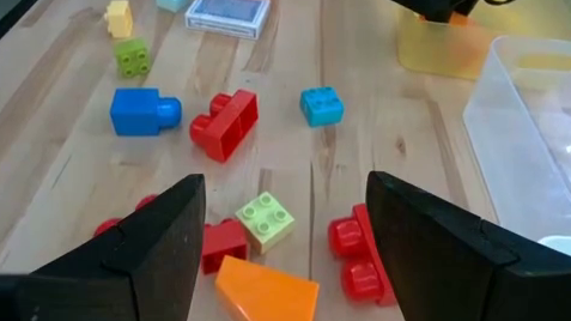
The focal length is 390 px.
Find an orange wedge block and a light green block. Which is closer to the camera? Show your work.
Orange wedge block: at (266, 298), depth: about 23.3 cm
Light green block: at (266, 220), depth: about 28.2 cm
Compare the depths: 23.3 < 28.2
Closer: orange wedge block
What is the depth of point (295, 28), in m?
0.489
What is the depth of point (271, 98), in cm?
39.9
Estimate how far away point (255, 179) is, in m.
0.331
